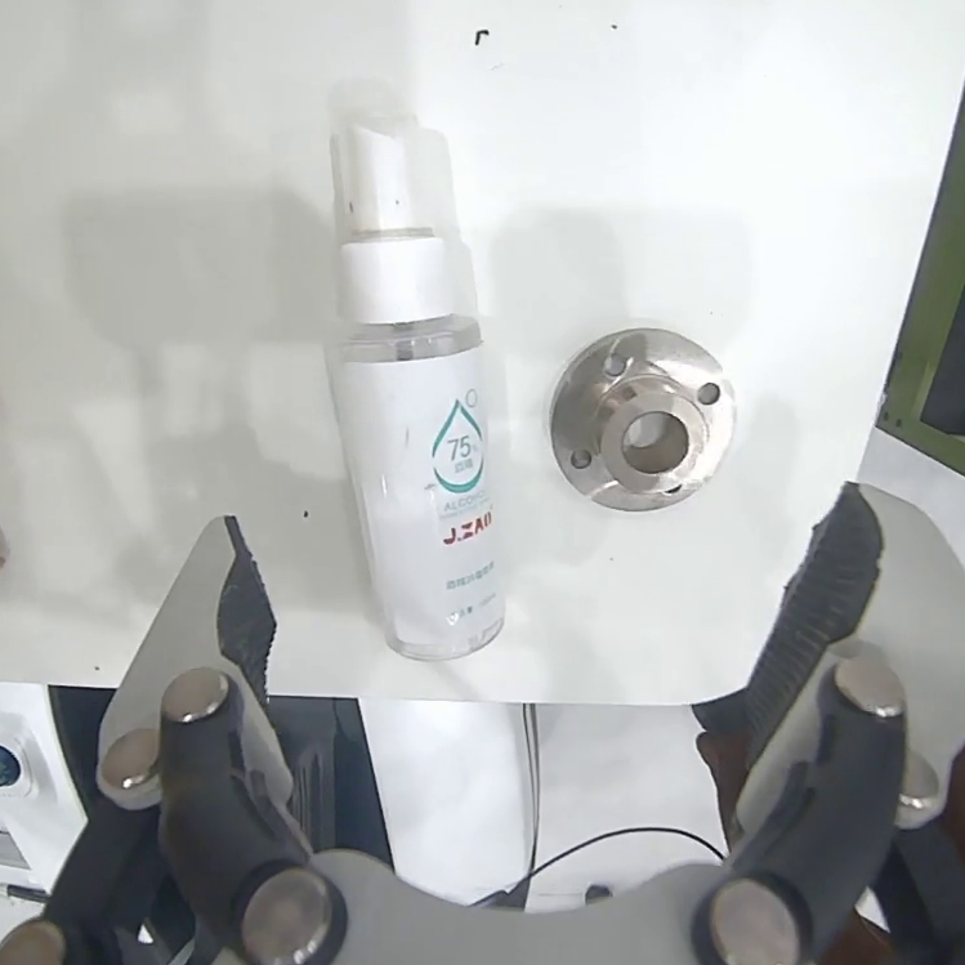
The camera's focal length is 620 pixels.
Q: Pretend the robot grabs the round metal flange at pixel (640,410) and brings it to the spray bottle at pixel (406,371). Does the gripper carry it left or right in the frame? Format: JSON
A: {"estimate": "left"}
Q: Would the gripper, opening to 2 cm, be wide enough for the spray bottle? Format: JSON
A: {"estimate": false}
